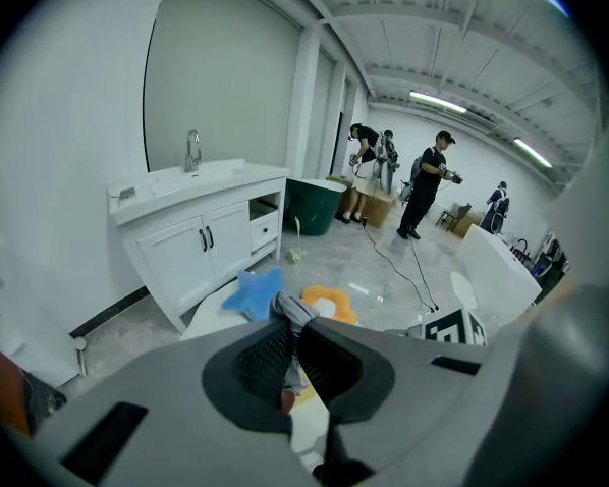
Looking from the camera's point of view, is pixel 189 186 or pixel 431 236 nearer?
pixel 189 186

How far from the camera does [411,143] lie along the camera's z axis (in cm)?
301.2

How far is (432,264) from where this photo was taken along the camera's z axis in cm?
163.5

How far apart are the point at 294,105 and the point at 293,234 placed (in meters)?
1.49

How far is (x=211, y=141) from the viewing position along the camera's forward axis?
91.0 centimetres

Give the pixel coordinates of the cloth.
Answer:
(291,312)

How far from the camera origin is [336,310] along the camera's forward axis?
0.69 meters

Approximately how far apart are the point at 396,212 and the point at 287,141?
2.74 m

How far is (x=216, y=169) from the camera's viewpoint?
910 mm

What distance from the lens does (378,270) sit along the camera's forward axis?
1442 mm

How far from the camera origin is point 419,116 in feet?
8.59

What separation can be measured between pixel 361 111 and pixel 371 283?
3.56 meters

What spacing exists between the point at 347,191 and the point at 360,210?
1.161ft

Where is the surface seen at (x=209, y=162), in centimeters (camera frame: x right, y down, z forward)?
(-66.5, -57.1, 89.5)

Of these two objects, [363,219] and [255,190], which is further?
[363,219]

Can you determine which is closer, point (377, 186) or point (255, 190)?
point (255, 190)

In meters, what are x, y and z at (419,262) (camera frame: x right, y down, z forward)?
(1.398, 0.234, 1.645)

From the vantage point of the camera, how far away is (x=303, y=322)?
97mm
